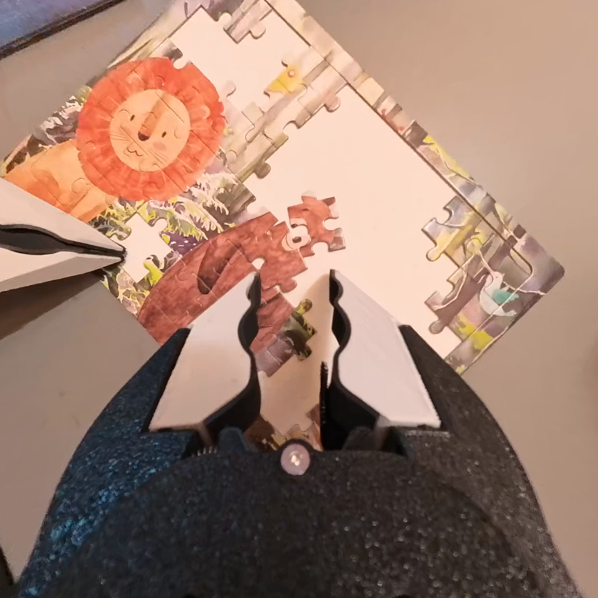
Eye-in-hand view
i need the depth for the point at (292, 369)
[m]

0.160

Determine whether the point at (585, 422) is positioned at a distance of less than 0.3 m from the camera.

Yes

